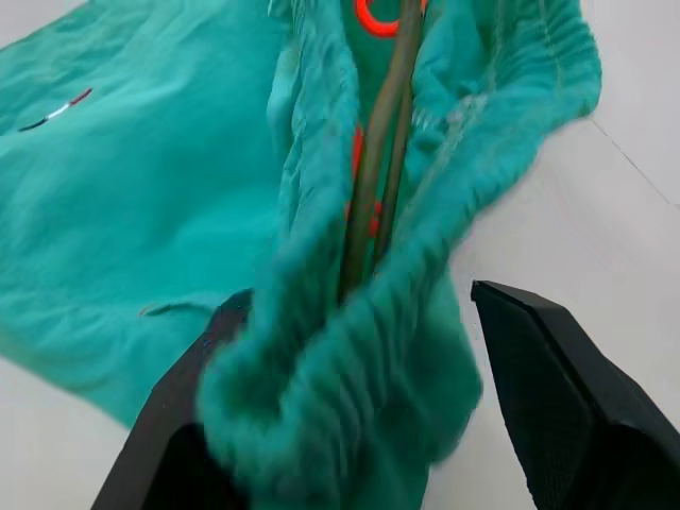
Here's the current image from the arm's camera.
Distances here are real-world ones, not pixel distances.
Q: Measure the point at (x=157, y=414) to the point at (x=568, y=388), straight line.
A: 62 mm
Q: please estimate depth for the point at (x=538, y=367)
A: 72 mm
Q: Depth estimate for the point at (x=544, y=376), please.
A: 70 mm
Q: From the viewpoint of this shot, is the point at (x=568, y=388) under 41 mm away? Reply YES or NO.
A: NO
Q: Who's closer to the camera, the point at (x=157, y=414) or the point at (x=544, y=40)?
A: The point at (x=157, y=414)
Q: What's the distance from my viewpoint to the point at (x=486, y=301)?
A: 92 mm
